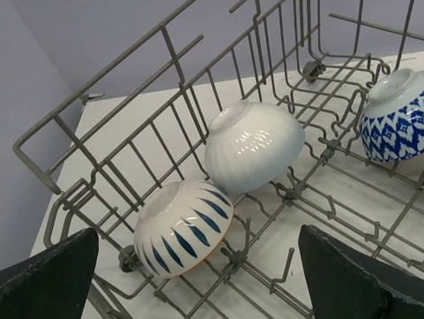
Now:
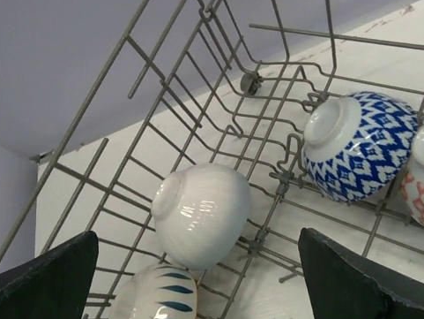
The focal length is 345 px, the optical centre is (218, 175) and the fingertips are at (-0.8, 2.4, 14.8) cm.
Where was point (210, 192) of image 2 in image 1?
[269, 124]
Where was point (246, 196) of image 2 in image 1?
[298, 140]
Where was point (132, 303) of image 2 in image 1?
[170, 200]
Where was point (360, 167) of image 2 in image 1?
[421, 121]
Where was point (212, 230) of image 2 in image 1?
[259, 159]
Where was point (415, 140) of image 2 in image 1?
out of view
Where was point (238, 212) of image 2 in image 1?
[287, 152]
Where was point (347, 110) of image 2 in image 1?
[417, 75]
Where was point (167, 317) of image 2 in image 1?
[197, 226]
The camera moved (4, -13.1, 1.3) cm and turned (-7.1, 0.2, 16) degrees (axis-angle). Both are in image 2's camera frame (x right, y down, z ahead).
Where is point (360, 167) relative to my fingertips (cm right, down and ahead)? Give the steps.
In image 1: (421, 121)
Lens distortion: small
Without the rotation = (421, 121) rotated by (7.1, -0.2, -16) degrees = (397, 20)
Parallax in y = 20 - 167 = -147 px
Pixels from centre = 20 - 175 = -155 px
Depth = (focal length × move down - pixels from centre × move ahead) / parallax = (345 × (-13.1) - (-155) × 1.3) / (-147) = (-4519.5 - (-201.5)) / (-147) = -4318 / (-147) = 29.4 cm
Right of the camera ≈ 12.3 cm
Down from the camera ≈ -0.7 cm
Offset = (right, down, depth) - fingertips = (12.3, -0.7, 29.4) - (-0.8, 2.4, 14.8) = (13.1, -3.1, 14.6) cm
Between the fingers? no
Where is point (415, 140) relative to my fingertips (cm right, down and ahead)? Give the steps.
In image 1: out of view, so can't triangulate
Depth ≈ 28.0 cm
Right of the camera ≈ 16.2 cm
Down from the camera ≈ -2.9 cm
Offset = (right, down, depth) - fingertips = (16.2, -2.9, 28.0) - (-0.8, 2.4, 14.8) = (17.0, -5.3, 13.2) cm
Between the fingers? no
